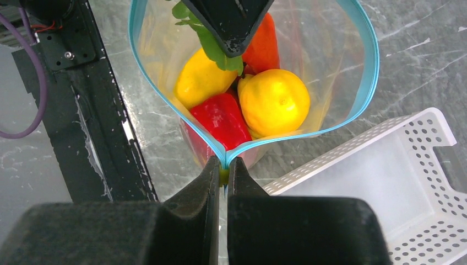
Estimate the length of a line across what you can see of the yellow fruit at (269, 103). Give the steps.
True span ~ 7.0 cm
Edges: (242, 113), (307, 91)
Apparent span = sqrt((307 - 242)**2 + (113 - 91)**2) = 69 px
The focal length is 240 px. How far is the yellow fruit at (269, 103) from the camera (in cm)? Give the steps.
Depth = focal length * true span / apparent span = 240 * 7.0 / 69 = 24.3 cm
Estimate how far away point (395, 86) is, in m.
0.422
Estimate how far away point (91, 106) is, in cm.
36.7
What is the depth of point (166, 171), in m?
0.378
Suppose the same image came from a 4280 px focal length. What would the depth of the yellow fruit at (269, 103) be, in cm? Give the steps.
Depth = focal length * true span / apparent span = 4280 * 7.0 / 69 = 434.2 cm
